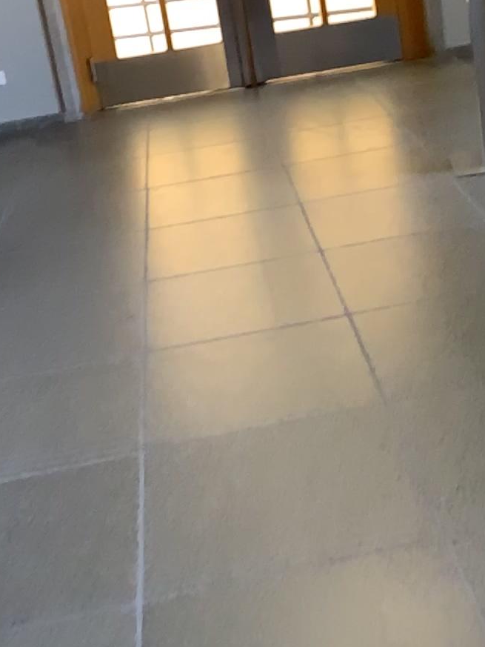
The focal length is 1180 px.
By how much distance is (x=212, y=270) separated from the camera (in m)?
4.55

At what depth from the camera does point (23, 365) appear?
399 cm

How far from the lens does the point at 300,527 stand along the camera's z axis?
283 cm

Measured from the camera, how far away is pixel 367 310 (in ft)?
13.0

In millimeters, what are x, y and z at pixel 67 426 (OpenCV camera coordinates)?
(-501, 292, 3516)

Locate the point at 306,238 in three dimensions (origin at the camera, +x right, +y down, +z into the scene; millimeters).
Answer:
(256, -342, 4716)

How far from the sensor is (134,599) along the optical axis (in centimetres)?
268

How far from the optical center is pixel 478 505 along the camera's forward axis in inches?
110

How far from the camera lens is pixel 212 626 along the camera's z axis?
8.35 ft

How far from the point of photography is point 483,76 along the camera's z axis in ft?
15.5

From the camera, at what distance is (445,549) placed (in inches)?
104
